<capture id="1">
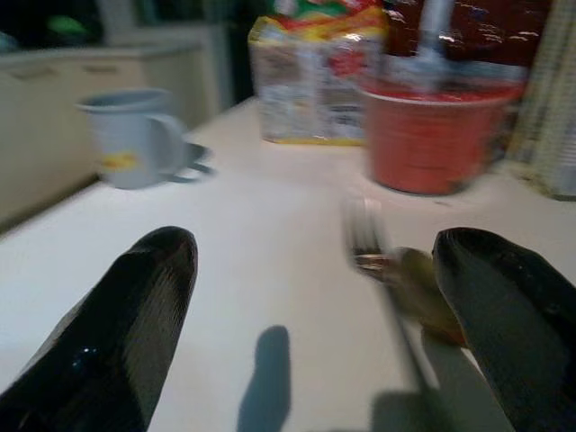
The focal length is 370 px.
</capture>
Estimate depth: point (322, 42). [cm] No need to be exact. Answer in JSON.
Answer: {"result_cm": 37}
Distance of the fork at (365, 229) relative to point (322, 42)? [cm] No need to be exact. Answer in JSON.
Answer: {"result_cm": 22}
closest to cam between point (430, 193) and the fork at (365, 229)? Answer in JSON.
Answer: {"result": "fork at (365, 229)"}
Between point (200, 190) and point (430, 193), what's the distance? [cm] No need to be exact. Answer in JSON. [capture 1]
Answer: {"result_cm": 20}
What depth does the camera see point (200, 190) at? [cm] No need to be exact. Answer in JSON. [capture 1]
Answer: {"result_cm": 33}
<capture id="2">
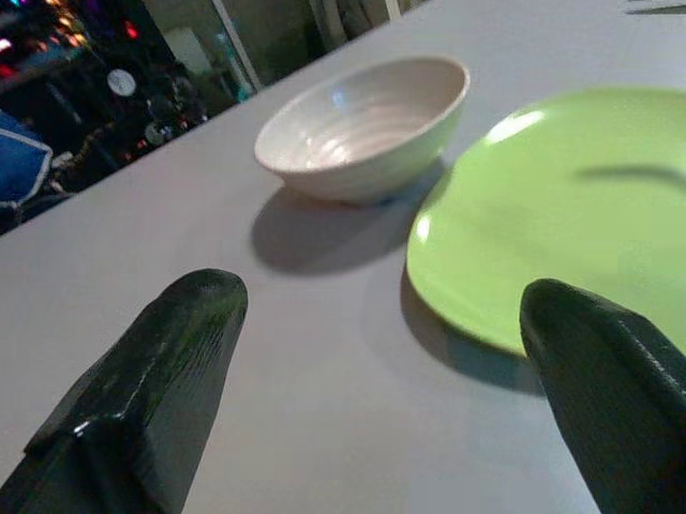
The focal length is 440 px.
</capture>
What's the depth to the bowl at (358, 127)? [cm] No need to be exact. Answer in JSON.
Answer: {"result_cm": 34}
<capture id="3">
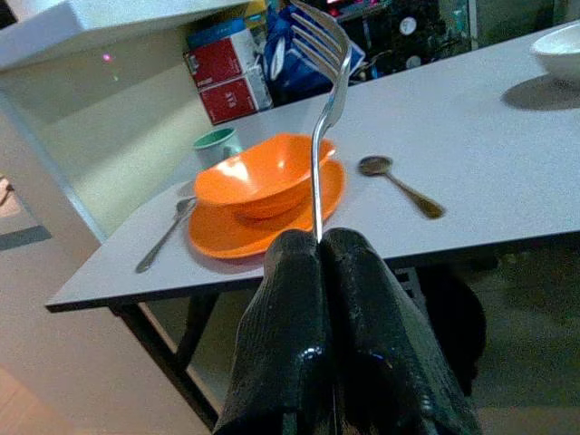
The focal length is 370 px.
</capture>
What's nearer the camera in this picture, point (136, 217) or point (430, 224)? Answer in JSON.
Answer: {"result": "point (430, 224)"}
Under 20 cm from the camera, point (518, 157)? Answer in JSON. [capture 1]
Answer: {"result": false}
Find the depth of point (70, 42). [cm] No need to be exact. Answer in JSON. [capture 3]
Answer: {"result_cm": 49}
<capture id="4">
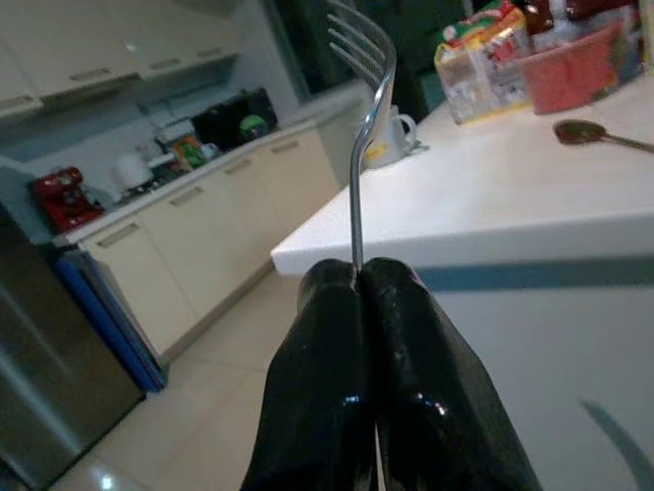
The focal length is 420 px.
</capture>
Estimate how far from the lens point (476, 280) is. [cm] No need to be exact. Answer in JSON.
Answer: {"result_cm": 35}
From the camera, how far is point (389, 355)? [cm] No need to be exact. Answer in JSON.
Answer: {"result_cm": 7}
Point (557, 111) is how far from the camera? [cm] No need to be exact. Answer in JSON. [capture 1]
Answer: {"result_cm": 27}
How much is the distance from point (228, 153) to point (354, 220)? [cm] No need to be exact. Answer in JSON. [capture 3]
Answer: {"result_cm": 25}
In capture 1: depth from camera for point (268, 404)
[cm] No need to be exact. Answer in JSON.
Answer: {"result_cm": 15}
